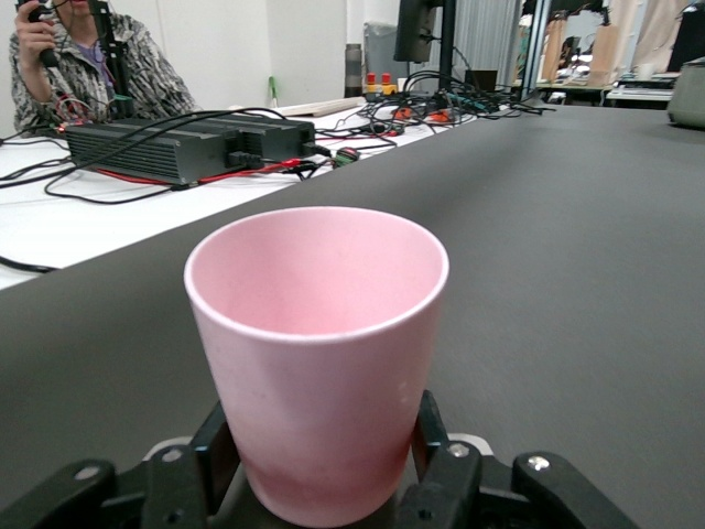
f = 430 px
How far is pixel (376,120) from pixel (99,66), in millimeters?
900 millimeters
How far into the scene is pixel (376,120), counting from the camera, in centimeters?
111.4 centimeters
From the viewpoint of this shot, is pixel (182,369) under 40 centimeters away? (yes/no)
yes
